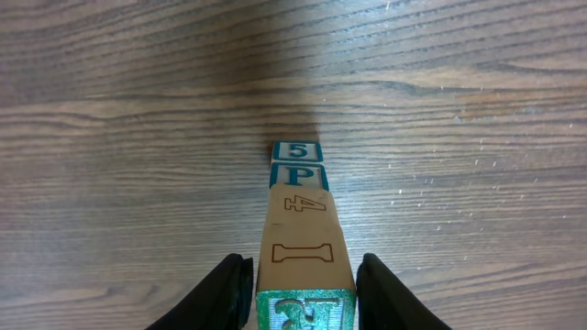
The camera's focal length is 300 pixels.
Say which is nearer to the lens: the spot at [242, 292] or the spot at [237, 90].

The spot at [242, 292] is closer.

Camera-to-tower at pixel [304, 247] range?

It's 10.2 cm away.

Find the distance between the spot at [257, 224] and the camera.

22.6 cm from the camera.

